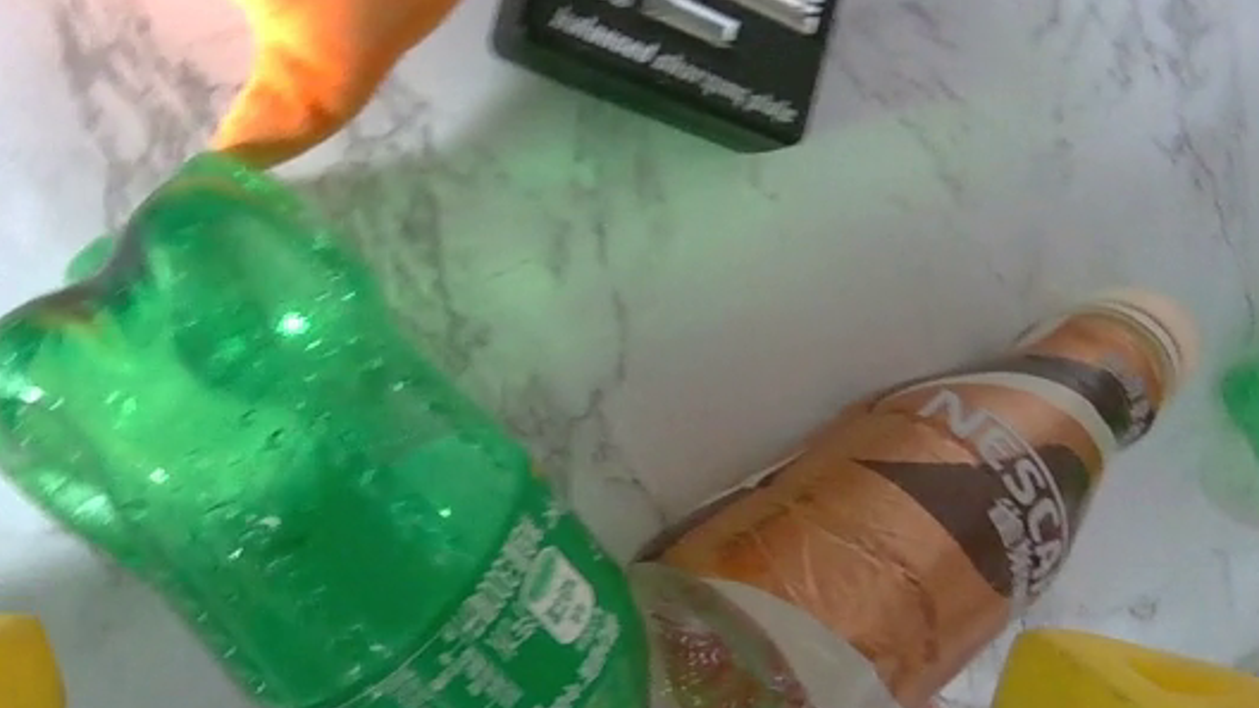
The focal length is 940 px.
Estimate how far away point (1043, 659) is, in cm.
8.7
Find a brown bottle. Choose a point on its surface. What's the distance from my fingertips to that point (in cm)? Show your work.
Where the fingertips would meet: pixel (518, 659), depth ≈ 9.5 cm
Brown bottle: pixel (823, 597), depth ≈ 16.2 cm
Forward = object depth - fingertip depth = 16.2 - 9.5 = 6.7 cm
Right of the fingertips ≈ 5.4 cm
Down from the fingertips ≈ 1.0 cm
Distance = sqrt(forward^2 + right^2 + down^2) = sqrt(6.7^2 + 5.4^2 + 1.0^2) = 8.7 cm
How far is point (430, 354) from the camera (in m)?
0.190
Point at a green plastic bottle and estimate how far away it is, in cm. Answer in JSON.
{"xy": [218, 406], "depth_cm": 12.3}
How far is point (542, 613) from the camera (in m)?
0.141
